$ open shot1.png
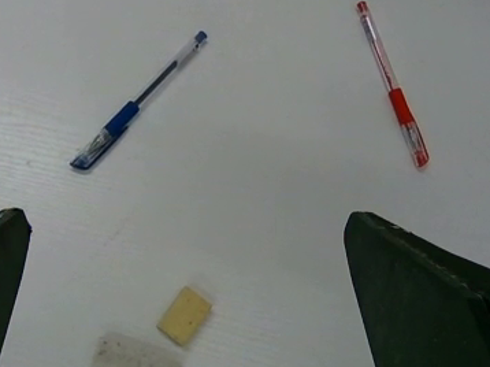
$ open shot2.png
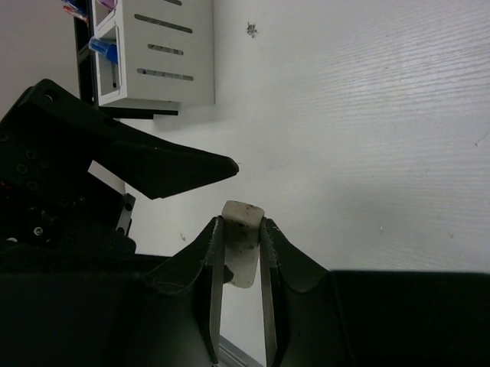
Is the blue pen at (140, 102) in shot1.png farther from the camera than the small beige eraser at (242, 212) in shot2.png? yes
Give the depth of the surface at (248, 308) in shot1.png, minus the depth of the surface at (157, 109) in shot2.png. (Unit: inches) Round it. -5 inches
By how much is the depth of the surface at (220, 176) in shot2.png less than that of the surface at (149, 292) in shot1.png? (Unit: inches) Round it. 7 inches
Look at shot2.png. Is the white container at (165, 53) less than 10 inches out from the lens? no
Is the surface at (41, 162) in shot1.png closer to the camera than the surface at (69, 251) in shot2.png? no
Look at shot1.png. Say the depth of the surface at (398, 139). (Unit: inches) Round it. approx. 17 inches
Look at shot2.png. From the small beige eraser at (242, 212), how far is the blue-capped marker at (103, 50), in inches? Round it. approx. 14 inches
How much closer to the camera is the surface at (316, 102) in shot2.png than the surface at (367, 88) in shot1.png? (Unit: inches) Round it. 6 inches
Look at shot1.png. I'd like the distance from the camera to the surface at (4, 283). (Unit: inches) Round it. approx. 5 inches
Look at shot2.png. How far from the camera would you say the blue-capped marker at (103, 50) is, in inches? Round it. approx. 16 inches
